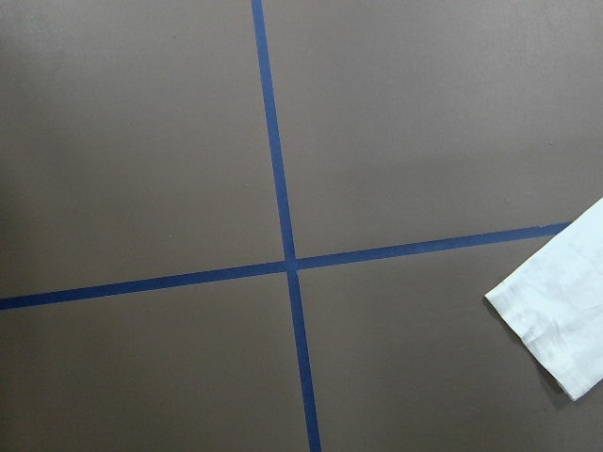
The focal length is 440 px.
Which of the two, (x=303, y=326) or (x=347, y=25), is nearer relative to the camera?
(x=303, y=326)

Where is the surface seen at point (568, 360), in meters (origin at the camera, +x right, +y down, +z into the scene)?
(0.238, 0.118, 0.390)

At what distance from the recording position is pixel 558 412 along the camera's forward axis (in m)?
0.388

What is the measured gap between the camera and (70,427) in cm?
38.3

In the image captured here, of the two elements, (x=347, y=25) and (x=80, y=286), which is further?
(x=347, y=25)

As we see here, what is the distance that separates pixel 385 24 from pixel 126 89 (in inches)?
10.07

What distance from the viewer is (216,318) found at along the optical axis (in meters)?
0.394

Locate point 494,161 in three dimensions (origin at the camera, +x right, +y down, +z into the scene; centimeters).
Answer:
(18.0, -6.3, 41.1)

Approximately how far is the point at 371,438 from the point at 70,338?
0.282 meters

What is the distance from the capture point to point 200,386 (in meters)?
0.388

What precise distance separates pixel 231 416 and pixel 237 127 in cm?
26.2

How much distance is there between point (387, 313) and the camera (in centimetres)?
39.6

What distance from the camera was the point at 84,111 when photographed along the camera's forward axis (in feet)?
1.350

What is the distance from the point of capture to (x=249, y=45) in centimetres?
42.0

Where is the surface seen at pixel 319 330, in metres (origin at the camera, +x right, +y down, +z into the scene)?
(0.016, 0.091, 0.394)

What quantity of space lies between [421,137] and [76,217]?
32.8 cm

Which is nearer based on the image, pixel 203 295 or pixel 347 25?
pixel 203 295

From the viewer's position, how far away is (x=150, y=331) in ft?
1.286

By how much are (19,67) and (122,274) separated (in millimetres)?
223

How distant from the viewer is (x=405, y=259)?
401 millimetres

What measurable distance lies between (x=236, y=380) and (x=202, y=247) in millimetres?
123
